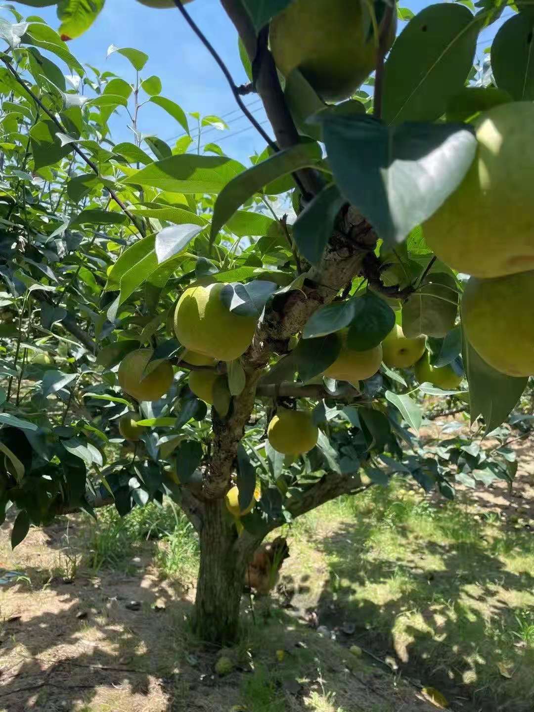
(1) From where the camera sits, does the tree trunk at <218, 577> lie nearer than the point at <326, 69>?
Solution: no
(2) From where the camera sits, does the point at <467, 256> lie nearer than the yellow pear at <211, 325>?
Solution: yes
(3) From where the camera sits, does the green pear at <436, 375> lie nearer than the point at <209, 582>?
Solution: yes
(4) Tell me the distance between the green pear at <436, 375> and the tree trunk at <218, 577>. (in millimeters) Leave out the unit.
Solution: 1237
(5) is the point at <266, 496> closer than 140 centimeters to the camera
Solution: no
